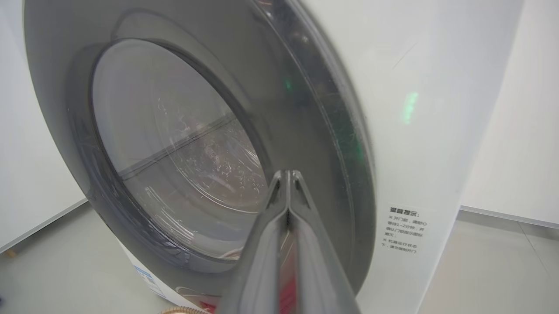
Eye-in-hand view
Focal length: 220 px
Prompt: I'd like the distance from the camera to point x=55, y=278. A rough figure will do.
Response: 26 in

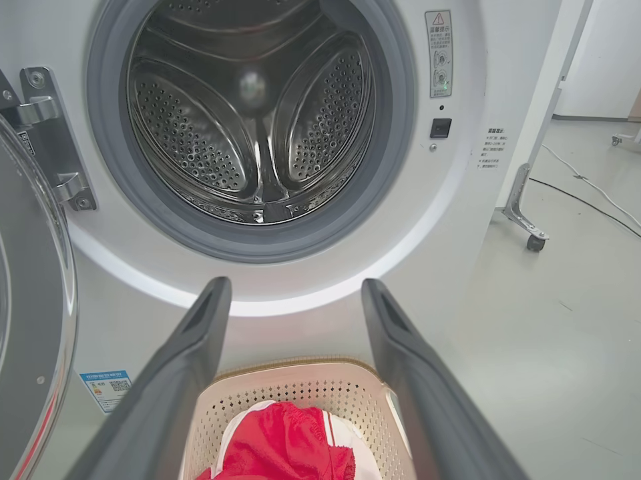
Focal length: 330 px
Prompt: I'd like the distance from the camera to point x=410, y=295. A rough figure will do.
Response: 19 in

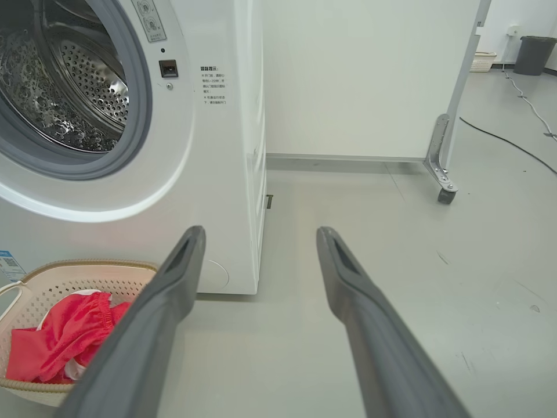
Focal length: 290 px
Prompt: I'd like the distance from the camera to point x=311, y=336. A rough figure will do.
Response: 21 in

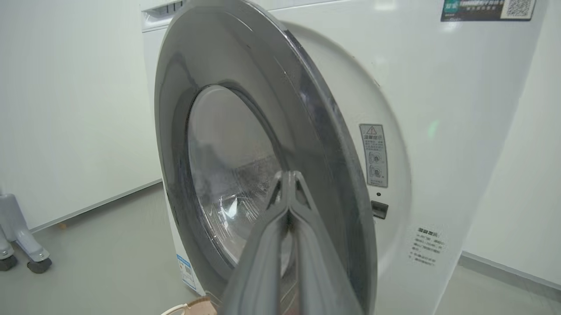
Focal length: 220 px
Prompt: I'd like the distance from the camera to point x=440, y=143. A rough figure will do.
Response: 8 in

